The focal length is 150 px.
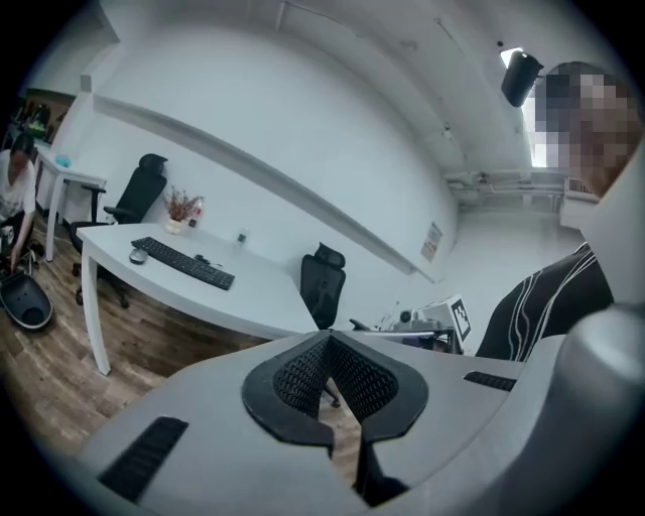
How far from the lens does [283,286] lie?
0.865 m

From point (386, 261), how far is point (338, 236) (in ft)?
2.651

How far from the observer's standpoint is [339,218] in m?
1.553

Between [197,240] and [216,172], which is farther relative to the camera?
[216,172]

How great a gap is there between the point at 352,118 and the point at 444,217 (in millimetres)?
2098

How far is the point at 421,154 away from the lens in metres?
1.689

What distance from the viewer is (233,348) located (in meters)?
1.068

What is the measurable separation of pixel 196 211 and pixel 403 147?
2333mm

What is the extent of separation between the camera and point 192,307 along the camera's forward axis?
0.345 metres

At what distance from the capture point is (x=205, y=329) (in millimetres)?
1048

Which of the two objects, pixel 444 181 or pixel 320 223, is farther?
pixel 444 181

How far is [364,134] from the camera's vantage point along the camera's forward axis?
1310 millimetres

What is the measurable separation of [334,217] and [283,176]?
62.5 cm

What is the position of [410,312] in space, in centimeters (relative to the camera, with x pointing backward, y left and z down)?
(-21.3, -13.1, 8.6)

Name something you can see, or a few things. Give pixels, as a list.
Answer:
- keyboard (182,263)

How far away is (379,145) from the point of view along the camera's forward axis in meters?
1.404

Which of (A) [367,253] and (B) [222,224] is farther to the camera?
(A) [367,253]

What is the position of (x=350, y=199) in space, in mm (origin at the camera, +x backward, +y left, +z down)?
(-1392, -223, -570)
